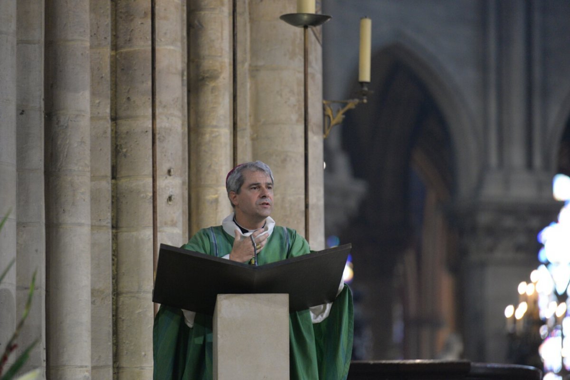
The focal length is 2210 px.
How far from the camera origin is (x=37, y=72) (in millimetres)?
9625

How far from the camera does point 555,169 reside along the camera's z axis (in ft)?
103

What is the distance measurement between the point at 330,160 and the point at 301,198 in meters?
15.9

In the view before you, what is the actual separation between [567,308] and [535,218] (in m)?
2.53

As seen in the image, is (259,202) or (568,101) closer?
(259,202)

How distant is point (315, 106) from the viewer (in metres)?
13.9

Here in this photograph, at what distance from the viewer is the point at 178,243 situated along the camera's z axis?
36.0ft

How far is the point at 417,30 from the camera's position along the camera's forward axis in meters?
32.0

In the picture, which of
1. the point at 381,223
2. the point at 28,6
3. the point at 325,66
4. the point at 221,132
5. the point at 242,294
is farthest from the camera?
the point at 381,223

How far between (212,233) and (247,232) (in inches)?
6.3

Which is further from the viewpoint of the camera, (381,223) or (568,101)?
(381,223)

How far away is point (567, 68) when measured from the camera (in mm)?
31594

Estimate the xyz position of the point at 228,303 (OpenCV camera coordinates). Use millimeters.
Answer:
(-167, 335, 6512)

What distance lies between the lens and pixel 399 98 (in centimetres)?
4125

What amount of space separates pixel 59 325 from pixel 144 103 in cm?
149

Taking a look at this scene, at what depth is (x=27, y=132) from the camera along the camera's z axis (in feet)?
31.3

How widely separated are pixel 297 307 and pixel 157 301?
47cm

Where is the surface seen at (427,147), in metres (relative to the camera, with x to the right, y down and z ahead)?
(2.83, -0.84, 43.87)

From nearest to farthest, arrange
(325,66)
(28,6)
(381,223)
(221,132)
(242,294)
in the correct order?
1. (242,294)
2. (28,6)
3. (221,132)
4. (325,66)
5. (381,223)

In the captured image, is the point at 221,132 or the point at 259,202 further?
the point at 221,132

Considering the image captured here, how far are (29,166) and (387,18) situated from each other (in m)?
22.6

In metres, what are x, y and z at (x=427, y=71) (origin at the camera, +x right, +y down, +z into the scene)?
(2.05, -1.70, 31.83)

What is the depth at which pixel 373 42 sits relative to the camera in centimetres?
3142
